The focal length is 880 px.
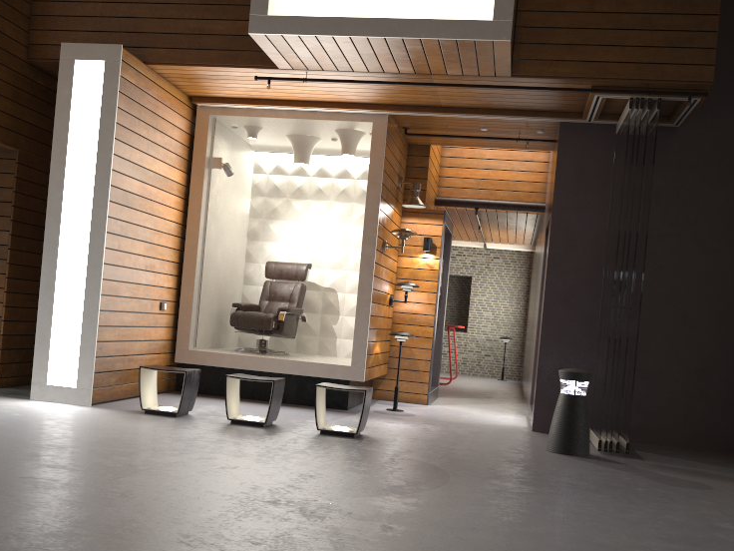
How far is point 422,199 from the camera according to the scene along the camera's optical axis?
10.6 metres

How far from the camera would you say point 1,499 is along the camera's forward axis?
385cm

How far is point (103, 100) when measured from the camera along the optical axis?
7548mm

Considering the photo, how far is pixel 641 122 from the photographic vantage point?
787 cm

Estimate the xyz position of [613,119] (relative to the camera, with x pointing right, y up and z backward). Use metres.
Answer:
(2.30, 1.45, -8.42)

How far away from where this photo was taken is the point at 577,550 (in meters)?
3.93

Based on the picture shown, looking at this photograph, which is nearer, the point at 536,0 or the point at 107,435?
the point at 107,435

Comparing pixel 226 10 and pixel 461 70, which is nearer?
pixel 461 70

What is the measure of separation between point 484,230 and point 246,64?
22.8 ft

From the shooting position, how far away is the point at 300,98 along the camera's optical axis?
28.9ft

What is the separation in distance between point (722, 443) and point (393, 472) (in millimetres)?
4273

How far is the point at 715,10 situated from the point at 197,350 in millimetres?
5677

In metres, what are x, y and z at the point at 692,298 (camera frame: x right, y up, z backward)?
(3.09, -0.23, -8.49)

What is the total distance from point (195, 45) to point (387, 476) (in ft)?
14.8

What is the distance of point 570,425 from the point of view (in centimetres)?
715

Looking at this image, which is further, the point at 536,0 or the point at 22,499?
the point at 536,0

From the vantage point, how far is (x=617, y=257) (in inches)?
308

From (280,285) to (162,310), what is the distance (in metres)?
1.81

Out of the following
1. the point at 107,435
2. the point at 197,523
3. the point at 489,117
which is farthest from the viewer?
the point at 489,117

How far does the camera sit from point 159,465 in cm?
501

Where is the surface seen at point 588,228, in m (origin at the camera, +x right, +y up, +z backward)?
(2.15, 0.45, -8.69)

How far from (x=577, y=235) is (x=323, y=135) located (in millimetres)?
2984

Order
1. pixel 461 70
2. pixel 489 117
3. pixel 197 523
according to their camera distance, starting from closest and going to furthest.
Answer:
1. pixel 197 523
2. pixel 461 70
3. pixel 489 117
